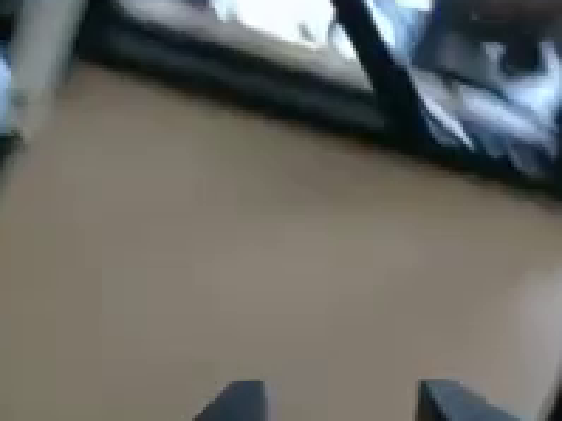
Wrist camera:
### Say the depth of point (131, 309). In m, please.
0.37 metres

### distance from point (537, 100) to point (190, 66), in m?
0.23 metres

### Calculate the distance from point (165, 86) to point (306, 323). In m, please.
0.23 metres

